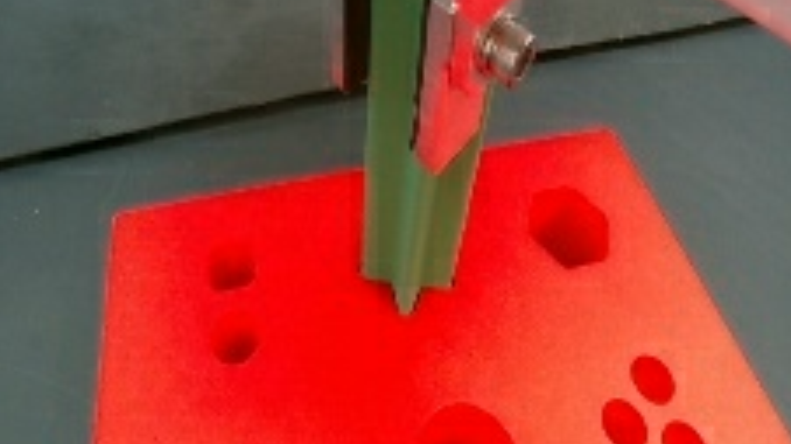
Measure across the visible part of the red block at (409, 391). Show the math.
True size ≈ 23.0 cm
Endpoints: (103, 391), (761, 391)
Apparent size = 761 − 103 = 658 px
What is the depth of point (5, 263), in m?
0.27
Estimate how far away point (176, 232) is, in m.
0.22
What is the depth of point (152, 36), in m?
0.31
